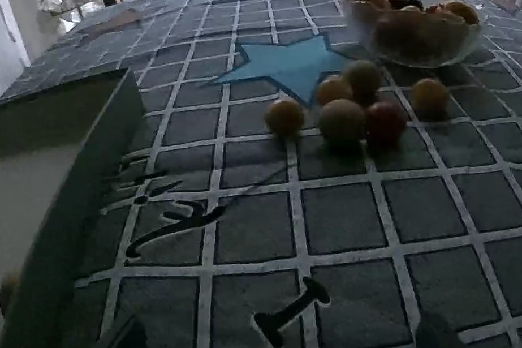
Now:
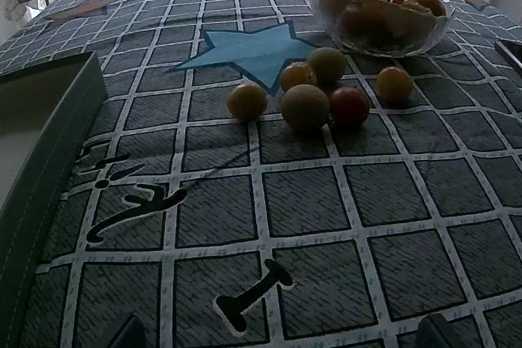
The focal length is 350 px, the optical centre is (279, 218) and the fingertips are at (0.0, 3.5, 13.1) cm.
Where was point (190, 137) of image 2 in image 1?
[228, 153]
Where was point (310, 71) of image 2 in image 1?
[347, 85]
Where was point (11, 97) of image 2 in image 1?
[47, 112]
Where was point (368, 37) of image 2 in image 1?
[402, 48]
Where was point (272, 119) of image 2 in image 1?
[309, 134]
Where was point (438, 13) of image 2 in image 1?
[471, 21]
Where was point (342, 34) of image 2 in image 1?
[376, 46]
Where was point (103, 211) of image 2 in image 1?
[142, 227]
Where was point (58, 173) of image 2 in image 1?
[97, 189]
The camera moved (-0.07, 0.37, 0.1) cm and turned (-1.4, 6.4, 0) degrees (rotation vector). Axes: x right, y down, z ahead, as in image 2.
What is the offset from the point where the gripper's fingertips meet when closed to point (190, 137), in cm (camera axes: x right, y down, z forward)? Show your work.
Same point in image 1: (228, 153)
Lens distortion: small
Without the rotation = (228, 153) rotated by (1.4, -6.4, 0) degrees = (187, 142)
Disparity in y = 142 - 137 = 5 px, too small to triangulate
Depth by eye ≈ 18.1 cm
Right of the camera ≈ -4.8 cm
Down from the camera ≈ -4.4 cm
From the fingertips = (right, down, depth) - fingertips = (-4.8, -4.4, 18.1) - (0.0, 3.5, 13.1) = (-4.8, -7.9, 5.0) cm
Between the fingers? no
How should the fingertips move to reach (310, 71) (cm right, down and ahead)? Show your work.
Same point in image 1: (347, 85)
Lens distortion: small
Without the rotation = (347, 85) rotated by (1.4, -6.4, 0) degrees = (308, 77)
Disparity in y = 77 - 71 = 6 px, too small to triangulate
Depth by eye ≈ 19.6 cm
Right of the camera ≈ 1.9 cm
Down from the camera ≈ -8.8 cm
From the fingertips = (right, down, depth) - fingertips = (1.9, -8.8, 19.6) - (0.0, 3.5, 13.1) = (1.9, -12.3, 6.5) cm
Between the fingers? no
